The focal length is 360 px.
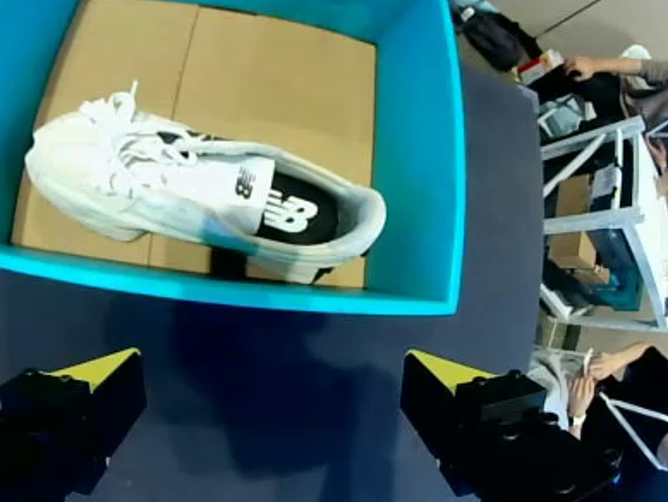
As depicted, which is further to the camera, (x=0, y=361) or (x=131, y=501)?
(x=131, y=501)

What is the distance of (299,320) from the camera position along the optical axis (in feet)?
1.14

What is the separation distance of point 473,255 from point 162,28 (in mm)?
445

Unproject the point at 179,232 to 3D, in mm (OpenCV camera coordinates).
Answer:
(-105, -12, 231)

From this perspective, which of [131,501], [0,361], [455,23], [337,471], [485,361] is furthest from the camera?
[455,23]

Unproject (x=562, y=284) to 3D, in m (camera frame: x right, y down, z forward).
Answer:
(0.981, 0.156, 1.318)

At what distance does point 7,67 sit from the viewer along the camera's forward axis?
171mm

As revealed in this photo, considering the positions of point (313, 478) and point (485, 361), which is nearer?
point (313, 478)

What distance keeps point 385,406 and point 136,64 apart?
1.481ft

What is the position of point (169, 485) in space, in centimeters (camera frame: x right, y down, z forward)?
(-15.8, 25.1, 29.2)

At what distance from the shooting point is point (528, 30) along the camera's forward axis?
158.0 cm

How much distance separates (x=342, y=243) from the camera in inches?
9.69

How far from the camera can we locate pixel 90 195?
0.21m

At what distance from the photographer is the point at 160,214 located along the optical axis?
21.5cm

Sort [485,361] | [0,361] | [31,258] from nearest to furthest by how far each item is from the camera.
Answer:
[31,258] < [0,361] < [485,361]

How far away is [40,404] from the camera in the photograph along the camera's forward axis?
0.05 metres

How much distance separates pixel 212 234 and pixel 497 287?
1.249ft

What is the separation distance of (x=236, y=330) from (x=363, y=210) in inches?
6.66

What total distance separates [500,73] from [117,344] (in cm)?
203.0

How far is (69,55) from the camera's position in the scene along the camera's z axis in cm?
25.3

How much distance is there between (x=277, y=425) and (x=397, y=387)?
0.14 m

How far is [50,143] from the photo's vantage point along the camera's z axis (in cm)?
20.3

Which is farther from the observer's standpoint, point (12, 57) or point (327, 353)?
point (327, 353)
